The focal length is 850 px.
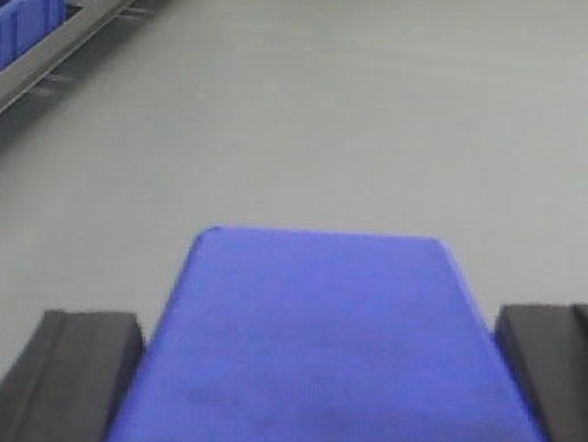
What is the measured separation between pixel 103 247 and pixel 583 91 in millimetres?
1304

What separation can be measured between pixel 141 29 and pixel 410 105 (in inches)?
35.86

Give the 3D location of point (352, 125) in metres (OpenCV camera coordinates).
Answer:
(0.144, -0.235, 2.084)

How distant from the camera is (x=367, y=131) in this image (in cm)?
206.9

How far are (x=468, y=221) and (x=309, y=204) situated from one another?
0.34m

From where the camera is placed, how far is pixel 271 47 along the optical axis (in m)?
2.45

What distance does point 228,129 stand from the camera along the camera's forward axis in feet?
6.84

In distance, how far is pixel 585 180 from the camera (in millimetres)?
1887

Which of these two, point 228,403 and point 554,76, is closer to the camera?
point 228,403

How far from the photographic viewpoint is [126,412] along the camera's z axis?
0.09 metres

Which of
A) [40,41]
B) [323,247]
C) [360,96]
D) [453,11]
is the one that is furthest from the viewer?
[453,11]

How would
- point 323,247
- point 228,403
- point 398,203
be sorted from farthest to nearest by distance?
point 398,203, point 323,247, point 228,403

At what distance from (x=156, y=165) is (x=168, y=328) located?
188.8 centimetres

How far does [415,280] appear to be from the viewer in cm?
11.2

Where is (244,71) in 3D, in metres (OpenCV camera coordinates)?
(-0.138, -0.417, 2.335)

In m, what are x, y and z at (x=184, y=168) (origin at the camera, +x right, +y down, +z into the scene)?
(-0.250, -0.120, 1.946)

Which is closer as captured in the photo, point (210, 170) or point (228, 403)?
point (228, 403)

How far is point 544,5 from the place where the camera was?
8.723 ft

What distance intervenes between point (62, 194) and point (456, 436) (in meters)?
1.86

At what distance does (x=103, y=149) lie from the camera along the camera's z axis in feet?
6.62

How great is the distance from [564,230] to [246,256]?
1.73 metres

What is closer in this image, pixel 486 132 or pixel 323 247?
pixel 323 247

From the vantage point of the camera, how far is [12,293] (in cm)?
162.4
